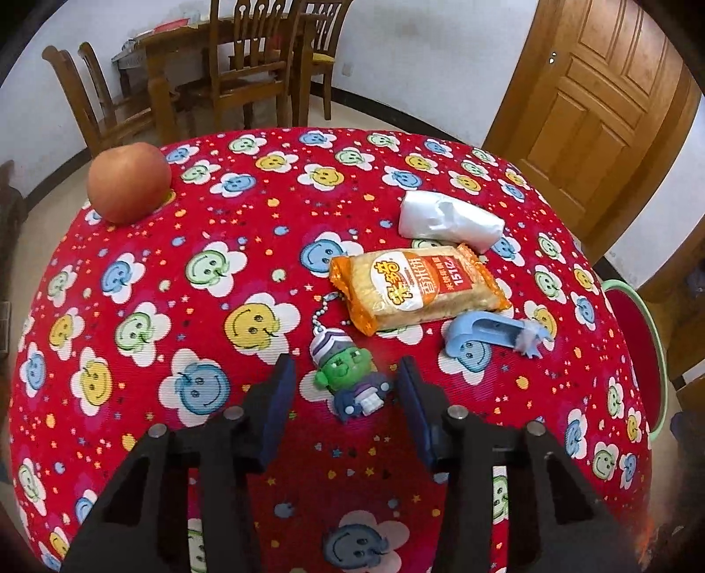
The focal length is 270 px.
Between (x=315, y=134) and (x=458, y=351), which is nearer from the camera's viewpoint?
(x=458, y=351)

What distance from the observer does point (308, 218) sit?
0.180 metres

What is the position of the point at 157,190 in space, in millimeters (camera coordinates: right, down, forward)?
(-152, -80, 163)

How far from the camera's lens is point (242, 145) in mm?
230

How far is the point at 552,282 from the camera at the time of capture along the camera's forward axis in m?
0.182

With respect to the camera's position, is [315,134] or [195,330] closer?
[195,330]

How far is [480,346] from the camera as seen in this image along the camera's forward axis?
0.142 metres

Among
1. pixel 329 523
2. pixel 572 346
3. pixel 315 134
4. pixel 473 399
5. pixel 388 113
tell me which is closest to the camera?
pixel 329 523

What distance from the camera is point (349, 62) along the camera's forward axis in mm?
1439

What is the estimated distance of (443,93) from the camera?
4.046 feet

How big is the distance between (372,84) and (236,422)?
2054 mm

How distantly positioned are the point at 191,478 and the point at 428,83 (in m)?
1.863

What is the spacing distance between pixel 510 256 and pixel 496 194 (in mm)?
96

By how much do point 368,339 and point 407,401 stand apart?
0.152 ft

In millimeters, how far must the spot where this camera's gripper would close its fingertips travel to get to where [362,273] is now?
44

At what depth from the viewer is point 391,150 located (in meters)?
0.253

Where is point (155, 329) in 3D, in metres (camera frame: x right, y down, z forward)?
(-0.106, 0.021, 0.120)

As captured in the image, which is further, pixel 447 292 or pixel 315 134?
pixel 315 134

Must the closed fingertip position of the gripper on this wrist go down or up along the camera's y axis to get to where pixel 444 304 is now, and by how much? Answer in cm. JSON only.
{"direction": "up", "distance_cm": 2.8}

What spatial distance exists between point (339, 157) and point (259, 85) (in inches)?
38.11

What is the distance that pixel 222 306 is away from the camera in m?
0.135

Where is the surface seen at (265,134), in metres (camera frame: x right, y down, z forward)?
(-0.090, -0.168, 0.245)

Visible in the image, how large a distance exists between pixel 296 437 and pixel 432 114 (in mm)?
1815

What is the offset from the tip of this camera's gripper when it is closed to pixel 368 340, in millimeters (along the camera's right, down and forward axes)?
(10, -10, 5)

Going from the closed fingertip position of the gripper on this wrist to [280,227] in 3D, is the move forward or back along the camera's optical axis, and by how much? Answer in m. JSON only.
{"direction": "forward", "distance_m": 0.042}

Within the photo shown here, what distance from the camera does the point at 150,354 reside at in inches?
4.41

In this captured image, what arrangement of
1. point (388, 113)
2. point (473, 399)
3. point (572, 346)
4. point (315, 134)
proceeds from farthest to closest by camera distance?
1. point (388, 113)
2. point (315, 134)
3. point (572, 346)
4. point (473, 399)
